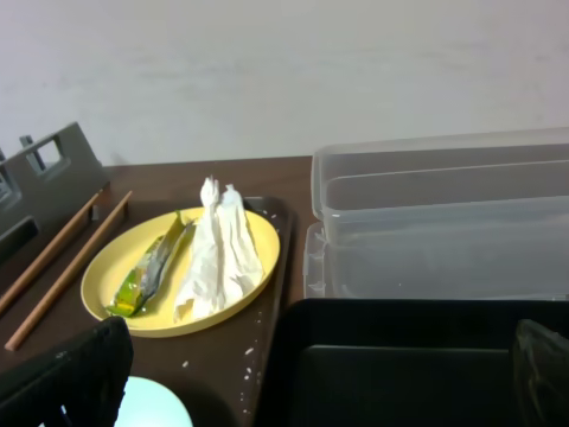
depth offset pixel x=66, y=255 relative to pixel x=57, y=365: 366 millimeters
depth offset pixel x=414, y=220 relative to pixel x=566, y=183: -96 millimeters
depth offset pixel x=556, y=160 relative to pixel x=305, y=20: -157 millimeters
